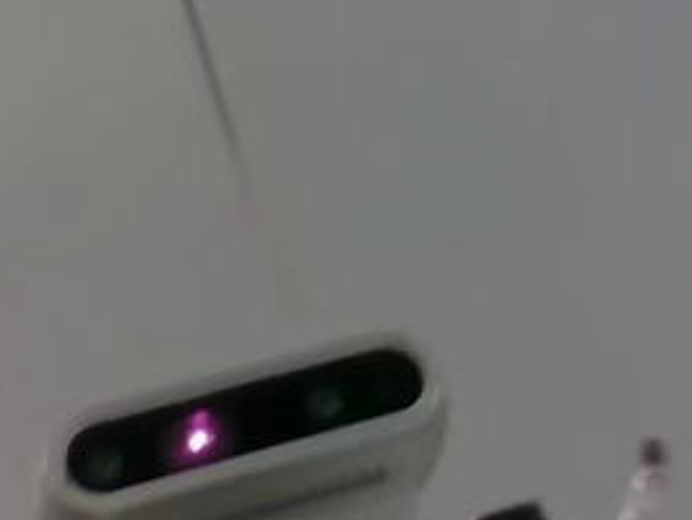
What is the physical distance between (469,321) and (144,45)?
208 millimetres

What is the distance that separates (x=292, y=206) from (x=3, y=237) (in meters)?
0.137

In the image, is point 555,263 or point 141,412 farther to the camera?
point 555,263

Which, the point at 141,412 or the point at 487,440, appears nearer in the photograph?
the point at 141,412

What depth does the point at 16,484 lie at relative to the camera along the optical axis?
2.406 ft

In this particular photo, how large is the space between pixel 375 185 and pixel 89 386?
0.164m

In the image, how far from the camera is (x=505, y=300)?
751 mm

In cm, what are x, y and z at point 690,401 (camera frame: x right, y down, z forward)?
(16.2, 6.6, 74.6)

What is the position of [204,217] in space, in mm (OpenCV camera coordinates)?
(-68, -21, 755)

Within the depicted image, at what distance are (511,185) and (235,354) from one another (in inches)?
6.13

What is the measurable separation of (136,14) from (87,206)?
0.323 feet

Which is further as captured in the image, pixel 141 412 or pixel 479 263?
pixel 479 263

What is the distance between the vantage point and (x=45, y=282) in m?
0.749

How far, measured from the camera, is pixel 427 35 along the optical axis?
77.5cm

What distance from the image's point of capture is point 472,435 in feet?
2.415

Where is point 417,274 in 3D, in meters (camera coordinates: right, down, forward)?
(0.034, 0.007, 0.752)

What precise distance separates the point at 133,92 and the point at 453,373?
0.206 meters

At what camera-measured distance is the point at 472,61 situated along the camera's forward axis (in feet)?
2.538

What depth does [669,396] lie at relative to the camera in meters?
0.746

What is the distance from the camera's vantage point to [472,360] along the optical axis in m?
0.745

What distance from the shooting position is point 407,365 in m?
0.389
